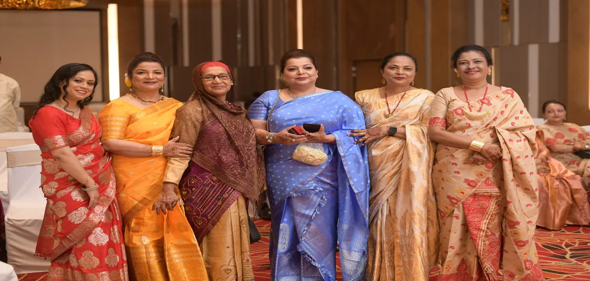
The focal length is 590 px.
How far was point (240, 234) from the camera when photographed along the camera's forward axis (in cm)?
299

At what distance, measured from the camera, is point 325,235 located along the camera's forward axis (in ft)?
10.6

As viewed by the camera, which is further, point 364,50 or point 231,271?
point 364,50

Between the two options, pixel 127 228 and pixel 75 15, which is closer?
pixel 127 228

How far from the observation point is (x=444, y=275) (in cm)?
320

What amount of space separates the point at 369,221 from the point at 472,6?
550 cm

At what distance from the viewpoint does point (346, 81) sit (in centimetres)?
929

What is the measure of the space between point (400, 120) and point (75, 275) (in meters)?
1.85

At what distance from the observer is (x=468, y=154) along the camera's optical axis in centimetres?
317

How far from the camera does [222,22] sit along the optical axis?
9609 millimetres

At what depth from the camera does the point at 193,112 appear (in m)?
2.97

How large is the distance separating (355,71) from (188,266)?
266 inches

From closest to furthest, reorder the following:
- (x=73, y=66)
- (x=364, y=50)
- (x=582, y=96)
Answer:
(x=73, y=66)
(x=582, y=96)
(x=364, y=50)

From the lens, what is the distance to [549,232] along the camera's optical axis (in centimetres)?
528

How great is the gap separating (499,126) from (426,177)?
0.48 m

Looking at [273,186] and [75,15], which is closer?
[273,186]

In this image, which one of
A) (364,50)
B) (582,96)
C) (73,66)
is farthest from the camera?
(364,50)

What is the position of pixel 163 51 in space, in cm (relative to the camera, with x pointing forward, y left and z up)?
(964, 215, 146)

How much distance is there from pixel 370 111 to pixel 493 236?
0.96m

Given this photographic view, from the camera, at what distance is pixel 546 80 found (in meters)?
7.54

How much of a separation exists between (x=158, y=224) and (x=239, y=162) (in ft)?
1.67

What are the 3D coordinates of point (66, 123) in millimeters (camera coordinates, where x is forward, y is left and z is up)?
(2719, 1055, 77)

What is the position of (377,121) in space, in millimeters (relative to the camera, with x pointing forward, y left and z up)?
(3330, -466, 108)
